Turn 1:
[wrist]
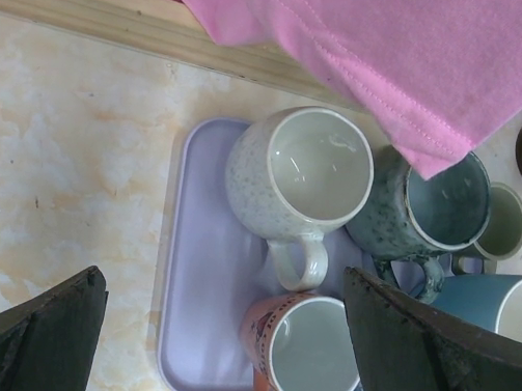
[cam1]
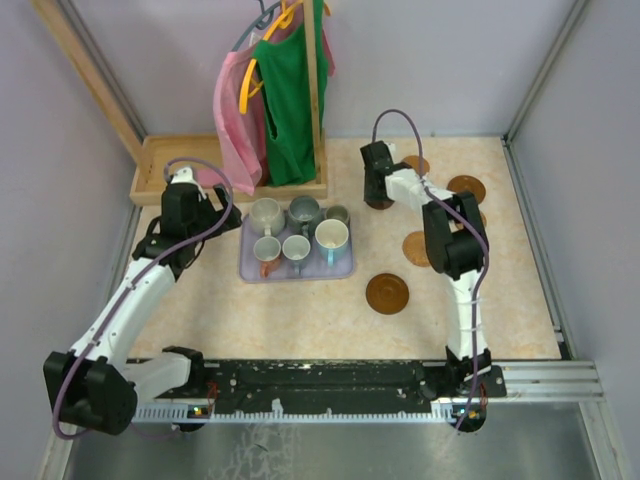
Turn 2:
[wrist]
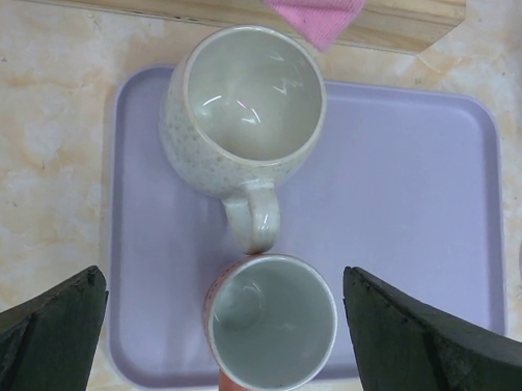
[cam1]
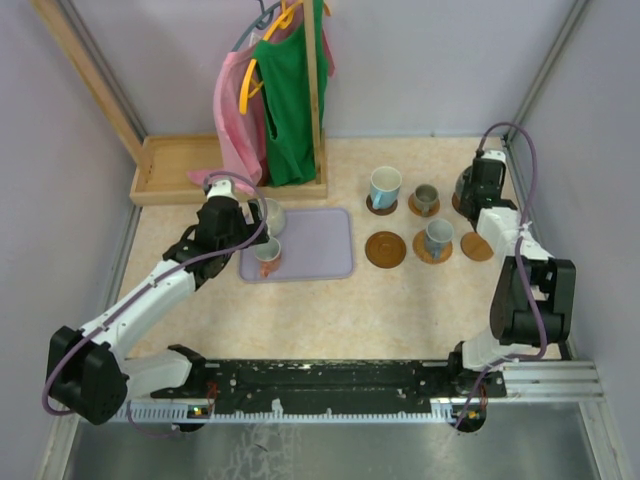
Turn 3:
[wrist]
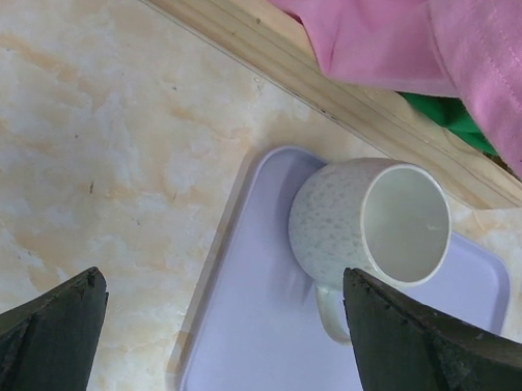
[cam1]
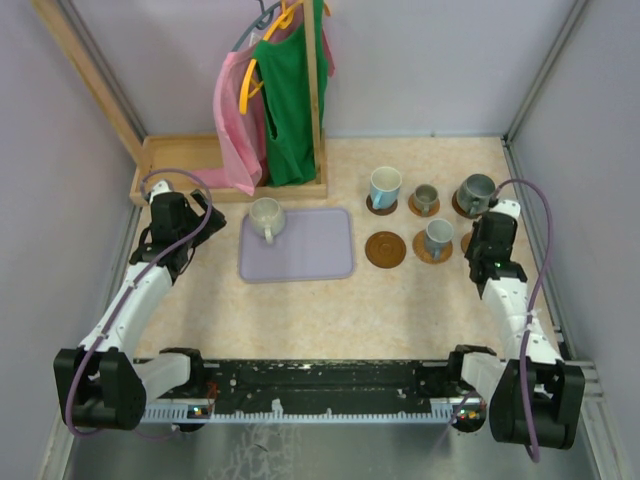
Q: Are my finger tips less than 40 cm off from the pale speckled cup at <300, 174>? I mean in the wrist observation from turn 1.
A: yes
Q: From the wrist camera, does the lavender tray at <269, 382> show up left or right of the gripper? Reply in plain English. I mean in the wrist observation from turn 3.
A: With the gripper as reference, the lavender tray at <269, 382> sits to the right.
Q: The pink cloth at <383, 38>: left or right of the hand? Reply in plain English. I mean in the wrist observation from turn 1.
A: With the gripper as reference, the pink cloth at <383, 38> sits to the right.
